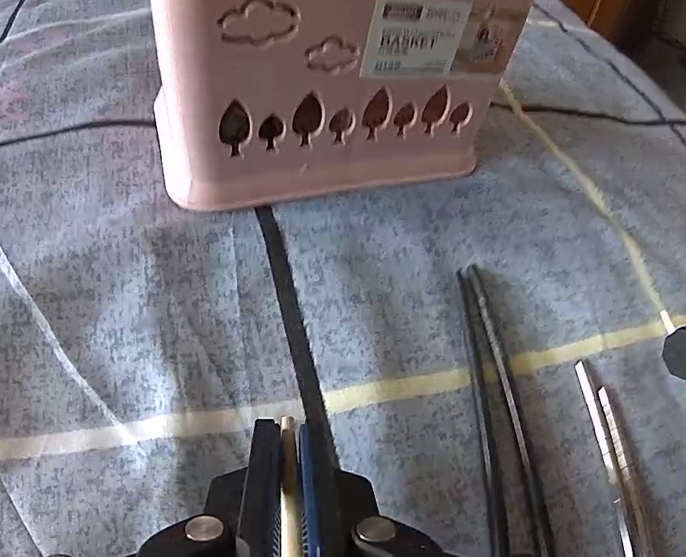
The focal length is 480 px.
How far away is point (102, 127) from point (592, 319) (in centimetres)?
24.0

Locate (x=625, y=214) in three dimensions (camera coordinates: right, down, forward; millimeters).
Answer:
(153, -36, 227)

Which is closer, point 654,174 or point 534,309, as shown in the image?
point 534,309

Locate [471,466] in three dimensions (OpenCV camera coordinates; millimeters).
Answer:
(42, 59, 142)

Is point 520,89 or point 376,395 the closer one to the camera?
point 376,395

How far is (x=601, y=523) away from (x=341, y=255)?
137 mm

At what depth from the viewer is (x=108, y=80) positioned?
229 mm

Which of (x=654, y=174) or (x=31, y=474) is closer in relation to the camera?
(x=31, y=474)

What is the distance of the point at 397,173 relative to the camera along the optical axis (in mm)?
210

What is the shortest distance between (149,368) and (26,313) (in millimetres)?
53

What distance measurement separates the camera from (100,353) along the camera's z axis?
143 mm

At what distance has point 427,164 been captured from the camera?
0.214 meters

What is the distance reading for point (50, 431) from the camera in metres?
0.124

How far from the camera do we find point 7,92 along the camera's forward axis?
217 millimetres

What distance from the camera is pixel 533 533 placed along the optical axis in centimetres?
13.1

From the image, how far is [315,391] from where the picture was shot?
0.149 m

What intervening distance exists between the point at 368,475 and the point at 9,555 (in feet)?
0.368

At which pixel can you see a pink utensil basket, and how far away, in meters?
[330,57], 0.154 meters
